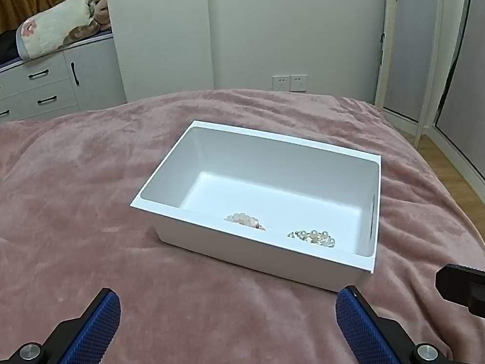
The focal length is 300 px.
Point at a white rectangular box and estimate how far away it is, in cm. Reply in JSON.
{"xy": [202, 166], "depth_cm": 50.6}
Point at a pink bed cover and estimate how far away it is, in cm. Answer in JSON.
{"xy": [27, 240], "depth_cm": 41.7}
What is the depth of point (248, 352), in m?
0.31
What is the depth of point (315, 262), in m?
0.31
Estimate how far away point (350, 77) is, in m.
1.32
